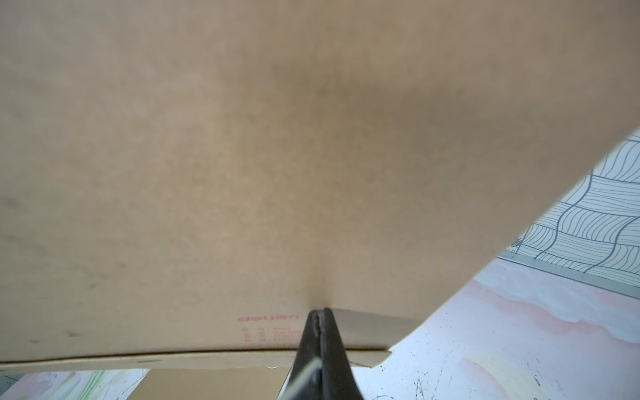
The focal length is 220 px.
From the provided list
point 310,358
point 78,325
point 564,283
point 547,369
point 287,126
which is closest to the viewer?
point 287,126

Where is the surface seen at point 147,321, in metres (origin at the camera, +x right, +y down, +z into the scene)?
(-0.072, 0.050, 0.095)

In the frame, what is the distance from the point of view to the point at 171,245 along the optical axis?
0.06m

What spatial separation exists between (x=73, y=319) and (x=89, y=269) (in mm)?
48

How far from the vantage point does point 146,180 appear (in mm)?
47

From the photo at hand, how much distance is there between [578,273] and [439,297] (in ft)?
1.82

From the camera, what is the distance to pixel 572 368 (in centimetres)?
31.4

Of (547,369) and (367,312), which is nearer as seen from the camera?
(367,312)

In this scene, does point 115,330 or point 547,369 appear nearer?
point 115,330

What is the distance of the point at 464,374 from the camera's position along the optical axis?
32.9 centimetres

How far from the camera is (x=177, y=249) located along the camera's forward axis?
62 millimetres

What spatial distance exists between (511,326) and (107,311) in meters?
0.51

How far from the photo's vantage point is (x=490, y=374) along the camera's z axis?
325 millimetres

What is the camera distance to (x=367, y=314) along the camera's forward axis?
0.329ft

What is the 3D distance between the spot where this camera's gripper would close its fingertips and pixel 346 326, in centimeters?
2.0

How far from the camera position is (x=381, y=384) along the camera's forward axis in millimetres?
338

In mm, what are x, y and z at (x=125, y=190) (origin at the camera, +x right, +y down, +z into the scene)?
(-41, -1, 48)

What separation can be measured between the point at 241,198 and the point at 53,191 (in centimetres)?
4.0

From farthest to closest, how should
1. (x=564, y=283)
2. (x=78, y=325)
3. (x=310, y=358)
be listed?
(x=564, y=283) → (x=78, y=325) → (x=310, y=358)

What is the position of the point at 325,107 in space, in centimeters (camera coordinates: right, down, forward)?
(0.2, -1.5, 4.0)

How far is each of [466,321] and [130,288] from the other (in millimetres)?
471

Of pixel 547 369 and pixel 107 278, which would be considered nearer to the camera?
pixel 107 278

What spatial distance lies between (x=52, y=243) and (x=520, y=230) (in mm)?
127

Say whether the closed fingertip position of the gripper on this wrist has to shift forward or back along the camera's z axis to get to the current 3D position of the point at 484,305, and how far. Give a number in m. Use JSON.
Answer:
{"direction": "forward", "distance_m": 0.299}

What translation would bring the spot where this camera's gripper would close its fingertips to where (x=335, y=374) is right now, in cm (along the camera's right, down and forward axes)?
(0.5, -0.4, -3.2)

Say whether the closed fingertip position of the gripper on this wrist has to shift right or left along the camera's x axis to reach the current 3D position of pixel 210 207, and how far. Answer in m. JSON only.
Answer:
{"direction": "left", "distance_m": 0.026}

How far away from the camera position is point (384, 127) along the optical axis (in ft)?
0.14
